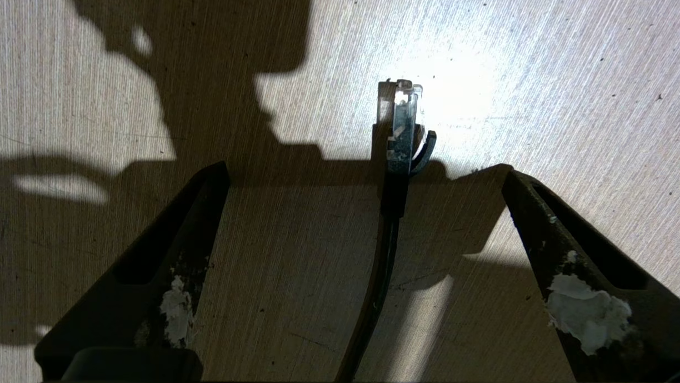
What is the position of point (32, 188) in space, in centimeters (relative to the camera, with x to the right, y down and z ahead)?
(-12.8, -0.1, 14.8)

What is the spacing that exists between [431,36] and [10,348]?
0.804ft

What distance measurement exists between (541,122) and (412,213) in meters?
0.057

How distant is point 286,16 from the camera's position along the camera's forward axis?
0.122 meters

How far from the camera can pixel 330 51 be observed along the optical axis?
0.125 m

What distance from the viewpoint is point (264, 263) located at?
6.16 inches

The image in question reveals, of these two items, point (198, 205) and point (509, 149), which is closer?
point (198, 205)

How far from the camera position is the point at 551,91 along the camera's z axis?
0.415ft

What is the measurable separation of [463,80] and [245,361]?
0.161 m

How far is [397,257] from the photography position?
153 millimetres

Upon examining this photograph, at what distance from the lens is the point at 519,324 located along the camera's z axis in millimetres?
163

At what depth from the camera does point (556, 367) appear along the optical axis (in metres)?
0.172

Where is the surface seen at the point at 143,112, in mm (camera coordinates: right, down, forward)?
(-74, -30, 135)

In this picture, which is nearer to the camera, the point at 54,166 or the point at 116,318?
the point at 116,318

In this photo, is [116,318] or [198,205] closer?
[116,318]

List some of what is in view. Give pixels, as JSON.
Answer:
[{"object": "thin black ethernet cable", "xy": [399, 130]}]

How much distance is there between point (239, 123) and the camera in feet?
0.446

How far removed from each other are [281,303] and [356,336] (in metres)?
0.039
